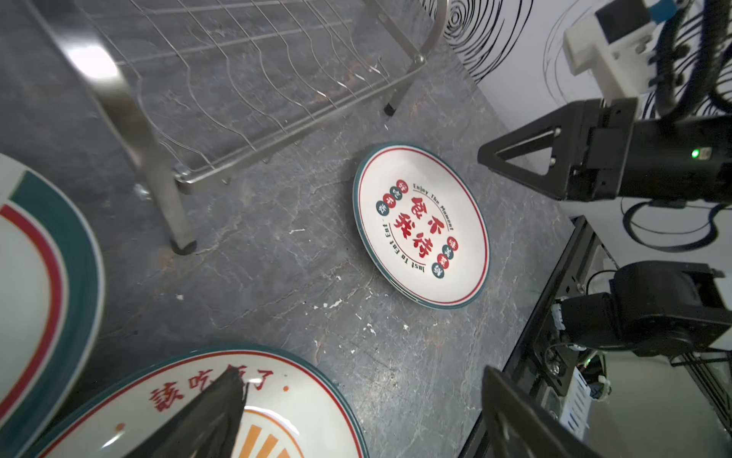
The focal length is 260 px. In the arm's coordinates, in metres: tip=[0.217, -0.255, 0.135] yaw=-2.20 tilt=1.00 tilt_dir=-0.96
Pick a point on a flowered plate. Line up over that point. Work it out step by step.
Flowered plate: at (298, 420)
Where the gripper would land: (289, 374)
Error right in the image ≈ 0.013 m
Error up in the image ≈ -0.028 m
Image right, in the arm's axes = (cos(yaw), sin(yaw)) = (cos(-2.20), sin(-2.20)) = (-0.589, -0.808)
Image up, in the arm's axes = (-sin(yaw), cos(yaw)) = (0.808, -0.589)
Move = error right * image right + error up * image up = 0.013 * (-0.589, -0.808) + (-0.028) * (0.808, -0.589) = (-0.030, 0.006) m
Goal = tip + move = (0.217, -0.255) + (-0.030, 0.006) = (0.187, -0.249) m
Length of the move = sqrt((-0.030)^2 + 0.006^2) = 0.031 m
Lined up before the move (within 0.02 m)? 0.031 >= 0.02, so no
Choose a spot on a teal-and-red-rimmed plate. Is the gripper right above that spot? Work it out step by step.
Teal-and-red-rimmed plate: at (420, 223)
Where the gripper would land: (289, 374)
Error right in the image ≈ 0.148 m
Error up in the image ≈ 0.155 m
Image right, in the arm's axes = (cos(yaw), sin(yaw)) = (cos(-2.20), sin(-2.20)) = (-0.589, -0.808)
Image up, in the arm's axes = (-sin(yaw), cos(yaw)) = (0.808, -0.589)
Move = error right * image right + error up * image up = 0.148 * (-0.589, -0.808) + 0.155 * (0.808, -0.589) = (0.038, -0.211) m
Goal = tip + move = (0.217, -0.255) + (0.038, -0.211) = (0.255, -0.466) m
Length of the move = sqrt(0.038^2 + (-0.211)^2) = 0.214 m
Lined up (within 0.02 m)? 0.214 >= 0.02, so no
